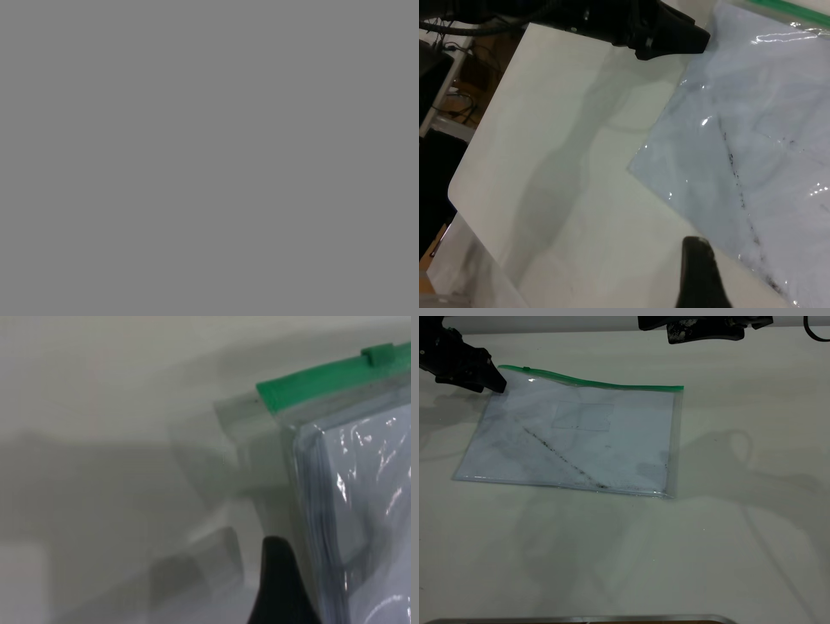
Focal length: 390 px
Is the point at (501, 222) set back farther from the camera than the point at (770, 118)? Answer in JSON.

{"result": true}

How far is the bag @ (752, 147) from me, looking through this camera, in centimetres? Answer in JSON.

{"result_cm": 33.5}

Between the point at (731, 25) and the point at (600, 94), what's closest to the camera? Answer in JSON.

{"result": "point at (731, 25)"}

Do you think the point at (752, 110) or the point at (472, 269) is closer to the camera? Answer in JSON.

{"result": "point at (752, 110)"}

